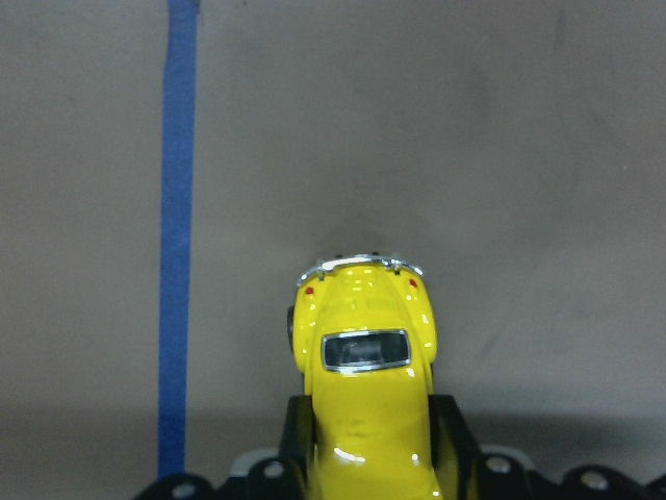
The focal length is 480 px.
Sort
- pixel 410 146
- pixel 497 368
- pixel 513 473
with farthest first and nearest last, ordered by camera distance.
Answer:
pixel 497 368, pixel 410 146, pixel 513 473

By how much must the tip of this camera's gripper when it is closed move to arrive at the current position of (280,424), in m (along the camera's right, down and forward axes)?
(-0.033, 0.008, 0.024)

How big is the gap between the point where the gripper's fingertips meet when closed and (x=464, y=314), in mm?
53

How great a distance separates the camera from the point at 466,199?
6.62 inches

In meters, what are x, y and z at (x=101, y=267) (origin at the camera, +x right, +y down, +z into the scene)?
(-0.083, 0.007, 0.167)

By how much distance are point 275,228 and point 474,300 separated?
3.03 inches

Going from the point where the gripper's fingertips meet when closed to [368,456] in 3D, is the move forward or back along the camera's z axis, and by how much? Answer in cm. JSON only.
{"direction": "back", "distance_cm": 2.0}

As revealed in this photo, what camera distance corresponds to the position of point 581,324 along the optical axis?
0.594ft

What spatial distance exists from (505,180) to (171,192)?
11.5 cm

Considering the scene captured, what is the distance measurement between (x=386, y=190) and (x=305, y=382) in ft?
0.228

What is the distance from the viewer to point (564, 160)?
167 mm

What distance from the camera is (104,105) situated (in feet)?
0.509

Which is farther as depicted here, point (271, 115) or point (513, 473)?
point (271, 115)

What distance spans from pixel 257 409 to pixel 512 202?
121 millimetres

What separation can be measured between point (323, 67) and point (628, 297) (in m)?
0.139

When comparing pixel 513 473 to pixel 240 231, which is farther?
pixel 240 231

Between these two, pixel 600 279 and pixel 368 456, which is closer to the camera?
pixel 368 456

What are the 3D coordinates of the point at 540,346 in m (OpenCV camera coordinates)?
(0.076, 0.038, 0.182)

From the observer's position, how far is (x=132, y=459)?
18.4 centimetres

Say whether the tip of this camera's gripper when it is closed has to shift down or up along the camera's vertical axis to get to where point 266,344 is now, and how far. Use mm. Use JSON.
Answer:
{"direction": "up", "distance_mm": 24}

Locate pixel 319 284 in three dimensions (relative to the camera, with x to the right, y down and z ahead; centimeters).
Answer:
(-0.6, 1.2, 15.7)

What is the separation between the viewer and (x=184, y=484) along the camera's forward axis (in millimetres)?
104

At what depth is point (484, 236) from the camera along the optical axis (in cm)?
17.1

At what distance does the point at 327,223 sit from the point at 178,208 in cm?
5.1

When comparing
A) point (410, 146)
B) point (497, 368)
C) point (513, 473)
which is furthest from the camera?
point (497, 368)

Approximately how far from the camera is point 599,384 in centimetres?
18.7

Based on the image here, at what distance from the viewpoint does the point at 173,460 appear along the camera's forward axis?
0.185 metres
